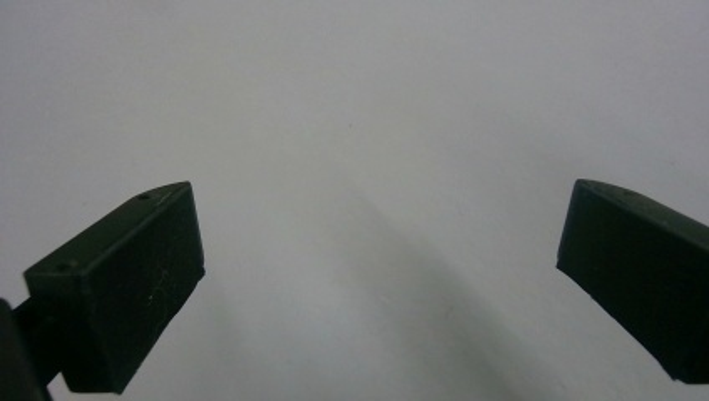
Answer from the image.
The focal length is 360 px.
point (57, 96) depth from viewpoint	22.6 cm
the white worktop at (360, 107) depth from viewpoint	19.3 cm
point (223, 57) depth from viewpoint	22.4 cm
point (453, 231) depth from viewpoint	15.7 cm
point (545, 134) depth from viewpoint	17.2 cm
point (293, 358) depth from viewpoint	14.2 cm
